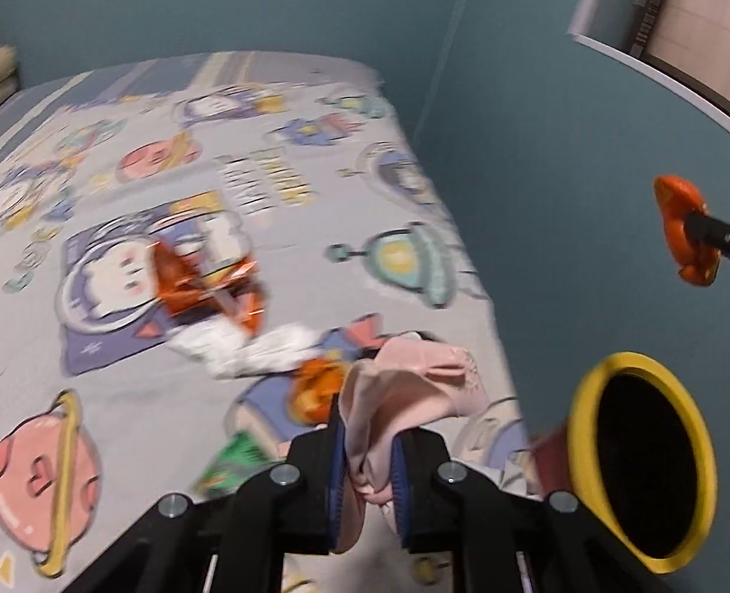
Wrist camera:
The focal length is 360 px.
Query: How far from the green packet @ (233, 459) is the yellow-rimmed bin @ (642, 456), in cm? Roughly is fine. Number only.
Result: 54
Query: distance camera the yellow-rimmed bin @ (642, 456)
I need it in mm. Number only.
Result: 376
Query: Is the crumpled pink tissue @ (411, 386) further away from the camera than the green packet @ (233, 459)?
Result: no
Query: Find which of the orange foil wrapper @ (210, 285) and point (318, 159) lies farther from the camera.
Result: point (318, 159)
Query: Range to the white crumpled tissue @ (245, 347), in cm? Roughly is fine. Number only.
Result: 33
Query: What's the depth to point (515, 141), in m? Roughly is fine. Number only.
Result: 0.92
